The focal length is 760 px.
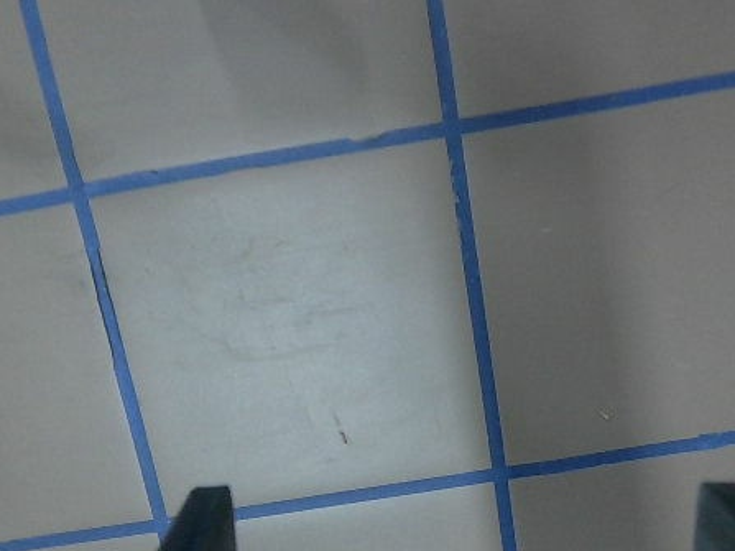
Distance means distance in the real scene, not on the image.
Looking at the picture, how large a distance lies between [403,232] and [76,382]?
23.5cm

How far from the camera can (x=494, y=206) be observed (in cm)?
47.8

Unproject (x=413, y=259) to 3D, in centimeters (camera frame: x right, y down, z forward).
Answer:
(2.9, -1.0, 48.5)

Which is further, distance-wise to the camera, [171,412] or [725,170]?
[171,412]

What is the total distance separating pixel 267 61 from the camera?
468 mm

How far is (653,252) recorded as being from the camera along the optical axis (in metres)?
0.48

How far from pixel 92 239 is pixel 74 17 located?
13.2 cm

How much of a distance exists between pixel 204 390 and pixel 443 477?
169 millimetres

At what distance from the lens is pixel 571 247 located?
1.576 ft

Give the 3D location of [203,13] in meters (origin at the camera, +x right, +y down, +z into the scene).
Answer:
(-0.097, -0.154, 0.465)

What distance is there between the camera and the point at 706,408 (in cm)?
49.0

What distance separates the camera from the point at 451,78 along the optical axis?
46.7 cm

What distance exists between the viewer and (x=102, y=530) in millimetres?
520

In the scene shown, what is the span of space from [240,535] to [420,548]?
0.12m

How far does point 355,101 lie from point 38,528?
0.36 meters

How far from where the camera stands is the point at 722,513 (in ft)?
0.39

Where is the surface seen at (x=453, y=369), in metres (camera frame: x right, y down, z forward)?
(0.056, 0.061, 0.495)

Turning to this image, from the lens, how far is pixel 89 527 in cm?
52.0

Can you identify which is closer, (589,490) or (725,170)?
(725,170)

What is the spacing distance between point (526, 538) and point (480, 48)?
1.054 ft
